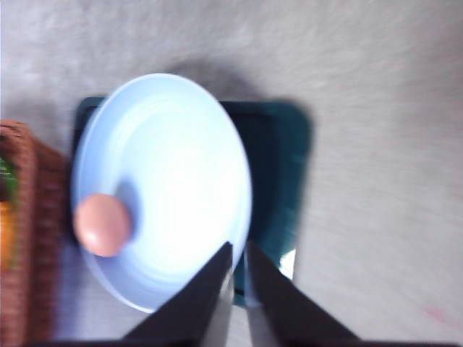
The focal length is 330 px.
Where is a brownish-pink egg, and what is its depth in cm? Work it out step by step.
Location: (102, 218)
Edge pixels: (102, 194), (102, 255)
Span in the image = 255 - 194 = 61 px
True span: about 5.6 cm
Depth = focal length * true span / span in the image = 330 * 5.6 / 61 = 30.3 cm
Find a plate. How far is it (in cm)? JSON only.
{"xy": [161, 148], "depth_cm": 29.0}
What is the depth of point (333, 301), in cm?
23.4
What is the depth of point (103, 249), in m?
0.295
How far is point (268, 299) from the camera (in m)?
0.081
